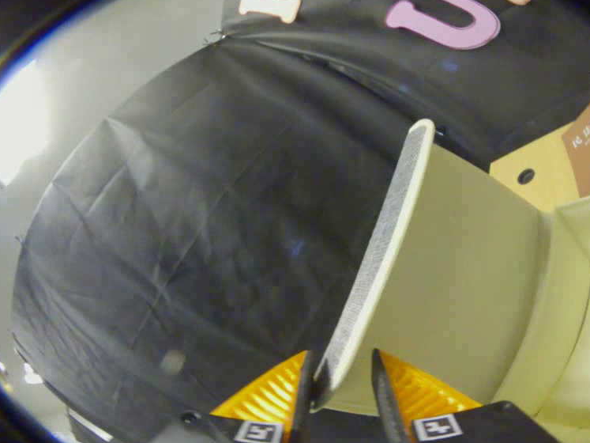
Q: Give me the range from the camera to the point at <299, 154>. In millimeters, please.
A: approximately 734 millimeters
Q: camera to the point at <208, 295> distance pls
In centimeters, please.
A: approximately 62.3 centimeters
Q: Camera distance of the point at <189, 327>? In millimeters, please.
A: approximately 595 millimeters
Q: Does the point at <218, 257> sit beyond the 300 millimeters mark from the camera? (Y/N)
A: Y
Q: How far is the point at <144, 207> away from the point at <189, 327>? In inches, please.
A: approximately 15.9 inches
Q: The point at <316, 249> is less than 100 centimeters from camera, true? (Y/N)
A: Y
